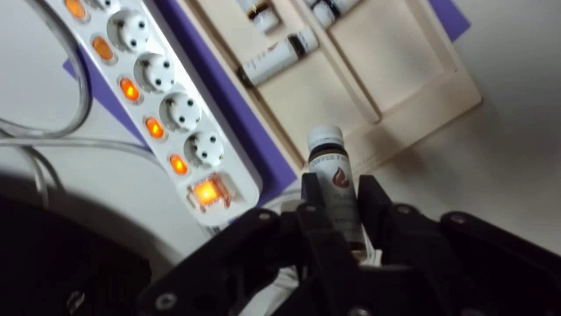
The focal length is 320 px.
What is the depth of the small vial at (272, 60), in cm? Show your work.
Real span ~ 8.3 cm
Endpoints: (241, 80), (314, 35)
Span in the image = sqrt((314 - 241)**2 + (80 - 35)**2) = 86 px
Depth = focal length * real span / span in the image = 320 * 8.3 / 86 = 30.9 cm
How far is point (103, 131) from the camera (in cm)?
35.3
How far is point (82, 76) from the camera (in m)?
0.332
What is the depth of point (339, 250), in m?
0.095
